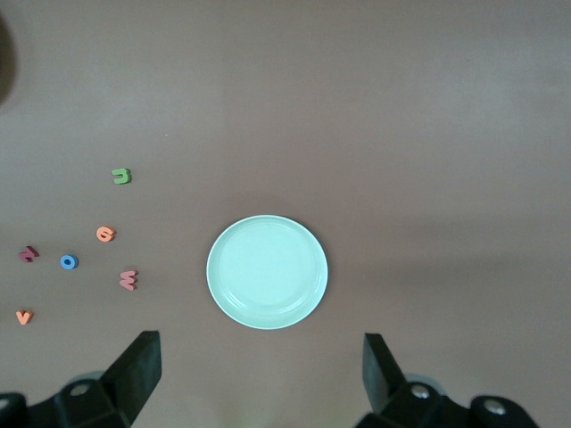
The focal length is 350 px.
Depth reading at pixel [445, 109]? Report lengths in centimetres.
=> 53.3
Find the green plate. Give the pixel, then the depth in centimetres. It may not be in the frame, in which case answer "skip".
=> [266, 272], 58.4 cm
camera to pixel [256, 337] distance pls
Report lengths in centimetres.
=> 61.4
